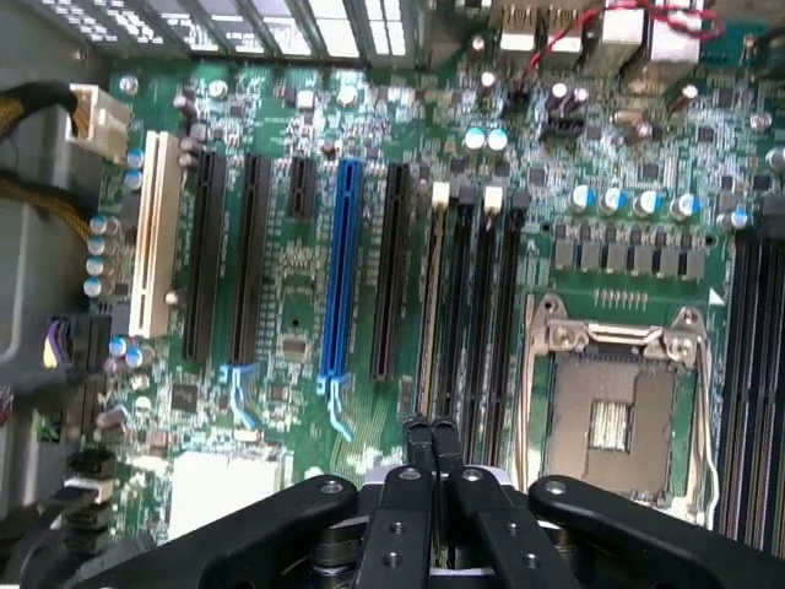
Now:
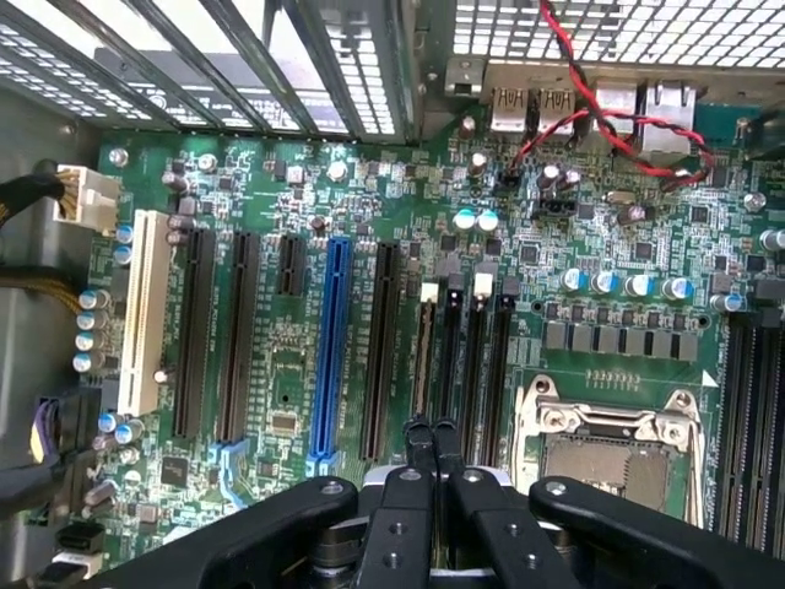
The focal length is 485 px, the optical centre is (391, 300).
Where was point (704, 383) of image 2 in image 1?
[711, 301]
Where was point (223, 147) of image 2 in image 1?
[234, 74]
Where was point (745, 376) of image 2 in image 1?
[751, 292]
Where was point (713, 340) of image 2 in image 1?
[719, 259]
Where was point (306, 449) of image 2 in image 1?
[316, 372]
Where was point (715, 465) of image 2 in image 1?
[722, 383]
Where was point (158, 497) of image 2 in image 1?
[168, 423]
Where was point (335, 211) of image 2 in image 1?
[345, 136]
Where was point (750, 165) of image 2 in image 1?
[756, 85]
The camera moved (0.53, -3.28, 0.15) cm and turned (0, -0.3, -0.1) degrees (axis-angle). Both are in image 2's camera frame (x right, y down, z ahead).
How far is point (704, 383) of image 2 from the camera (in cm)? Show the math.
In image 1: (711, 301)
Lens distortion: small
Without the rotation = (711, 301) rotated by (0, 0.3, 0.1) degrees = (715, 302)
Shift in y = 302 - 383 = -81 px
Pixels from centre = 302 - 300 = 2 px
Depth = (focal length × move down - pixels from centre × move ahead) / shift = (485 × (-3.28) - 2 × 0.15) / (-81) = (-1590.8 - 0.3) / (-81) = -1591.1 / (-81) = 19.6 cm
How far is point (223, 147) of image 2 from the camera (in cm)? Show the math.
In image 1: (234, 74)
Lens distortion: small
Without the rotation = (234, 74) rotated by (0, 0.3, 0.1) degrees = (237, 74)
Shift in y = 74 - 147 = -73 px
Pixels from centre = 74 - 300 = -226 px
Depth = (focal length × move down - pixels from centre × move ahead) / shift = (485 × (-3.28) - (-226) × 0.15) / (-73) = (-1590.8 - (-33.9)) / (-73) = -1556.9 / (-73) = 21.3 cm
